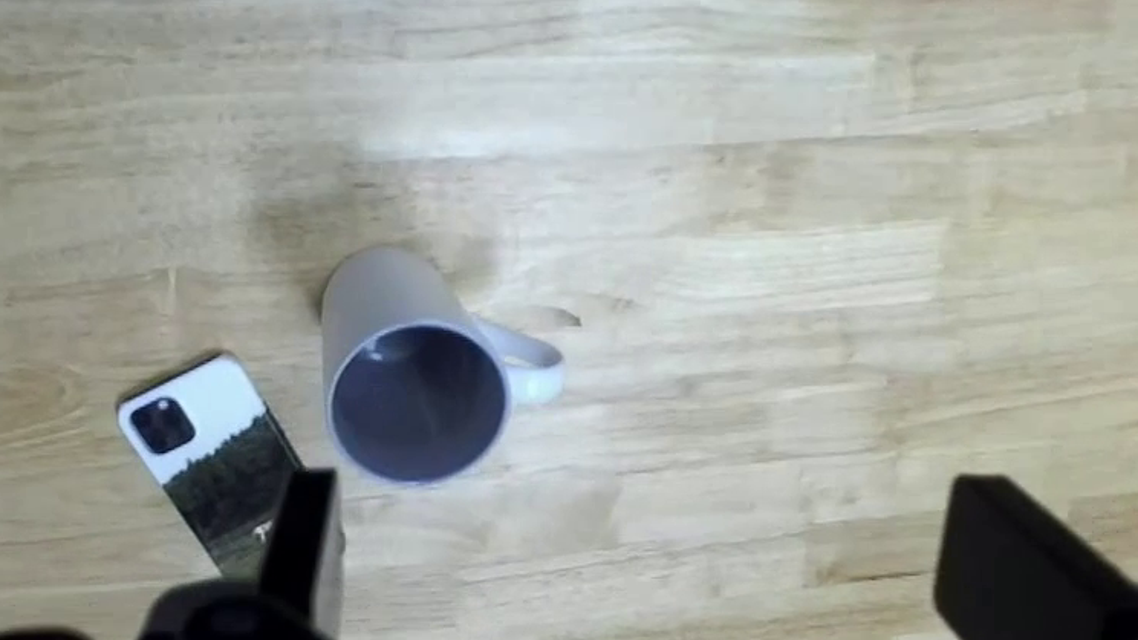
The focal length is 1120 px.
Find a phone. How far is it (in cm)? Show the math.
Pixel: (217, 443)
Opposite edges: (169, 497), (280, 427)
Apparent size = √((280 − 169)² + (497 − 427)²) = 131 px
Real size ≈ 7.5 cm
Distance = focal length × real size ÷ apparent size = 1120 × 7.5 ÷ 131 = 64.1 cm
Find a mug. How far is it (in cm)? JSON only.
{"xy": [389, 300], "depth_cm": 51.7}
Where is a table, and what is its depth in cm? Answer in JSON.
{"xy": [829, 207], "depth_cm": 63.4}
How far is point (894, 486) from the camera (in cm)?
72.6
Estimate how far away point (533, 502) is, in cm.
68.8
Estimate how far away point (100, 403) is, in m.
0.61
